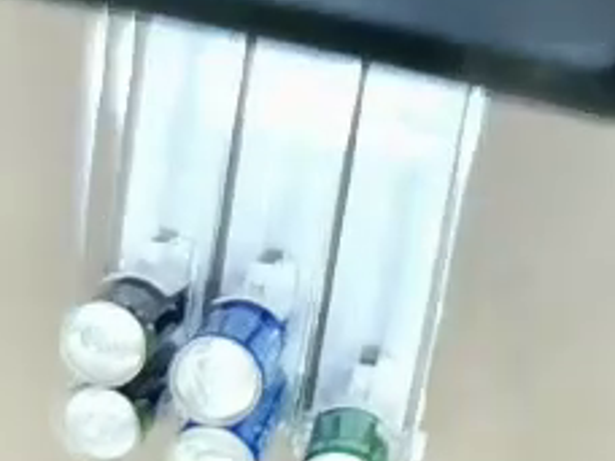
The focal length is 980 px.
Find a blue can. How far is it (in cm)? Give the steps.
Position in the image: (219, 376)
Endpoints: (191, 339), (266, 388)
Size in pixels = √((266 - 191)² + (388 - 339)²) = 90 px
Physical size ≈ 4.9 cm
Depth = focal length × physical size / size in pixels = 980 × 4.9 / 90 = 53.4 cm
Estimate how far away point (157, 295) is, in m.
0.593
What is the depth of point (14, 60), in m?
0.662
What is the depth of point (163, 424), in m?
0.691
